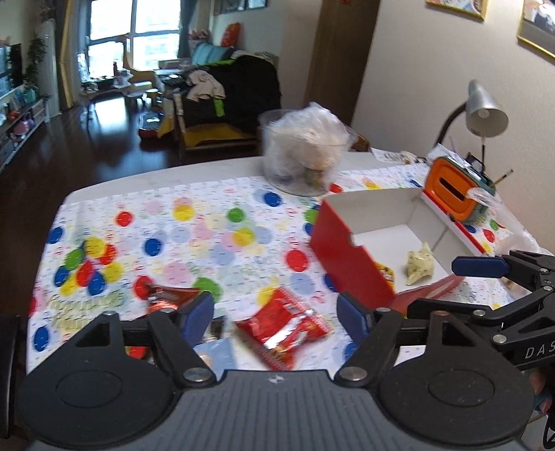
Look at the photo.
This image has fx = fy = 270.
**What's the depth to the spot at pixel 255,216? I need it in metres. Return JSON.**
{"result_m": 0.545}

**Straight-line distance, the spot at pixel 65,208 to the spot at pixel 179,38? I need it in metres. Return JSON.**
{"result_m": 4.617}

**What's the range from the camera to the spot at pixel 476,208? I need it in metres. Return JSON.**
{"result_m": 0.571}

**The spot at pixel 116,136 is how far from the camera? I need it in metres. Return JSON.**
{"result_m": 2.411}

